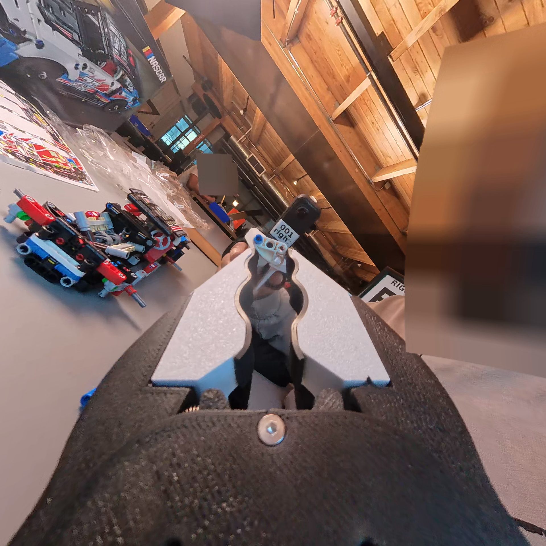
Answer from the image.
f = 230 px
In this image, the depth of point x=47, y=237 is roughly 16.0 centimeters.
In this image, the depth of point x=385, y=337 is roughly 7.7 centimeters.
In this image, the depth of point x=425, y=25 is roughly 193.9 centimeters.
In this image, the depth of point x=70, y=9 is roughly 34.2 centimeters.
